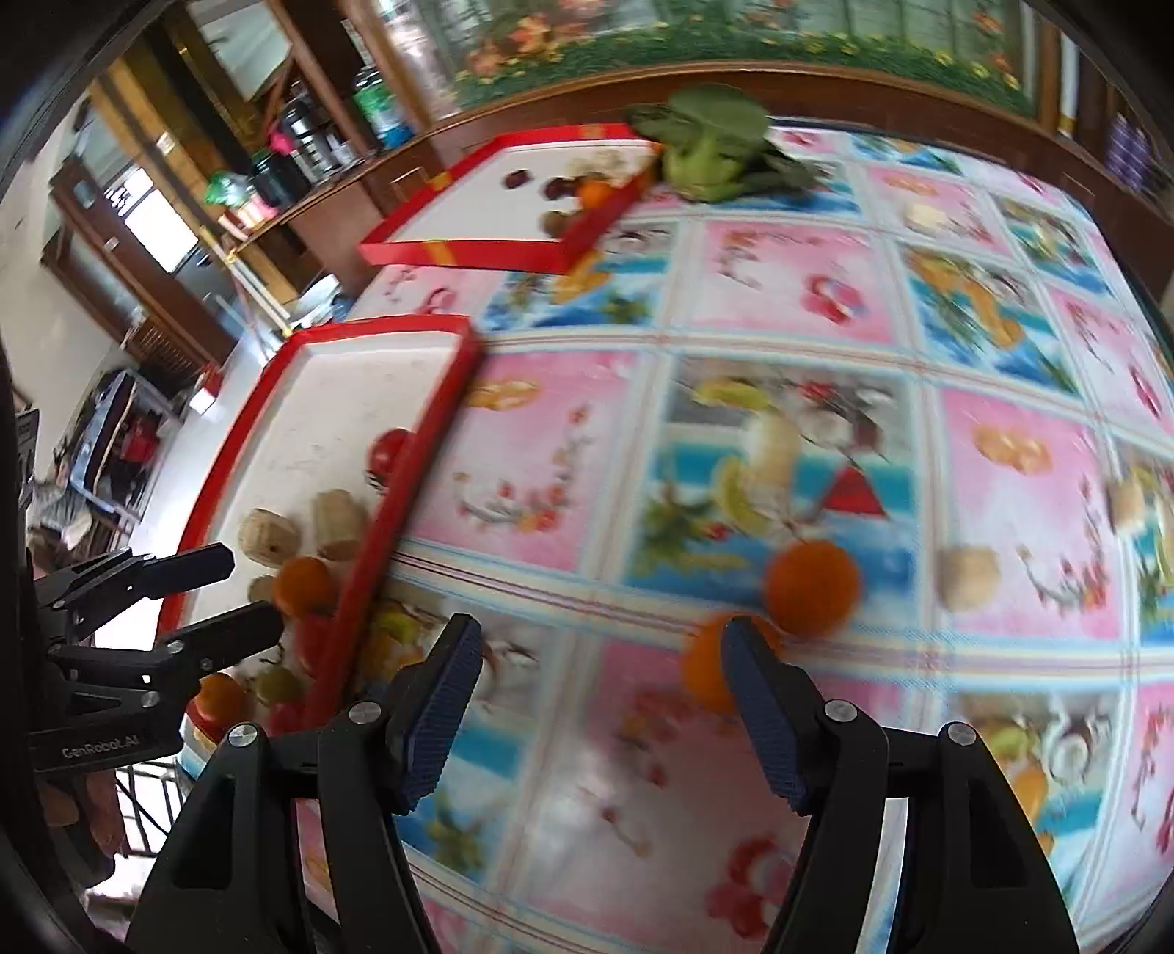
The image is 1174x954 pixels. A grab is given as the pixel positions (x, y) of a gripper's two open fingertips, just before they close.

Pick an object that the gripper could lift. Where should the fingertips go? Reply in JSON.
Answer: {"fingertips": [[748, 556], [861, 641]]}

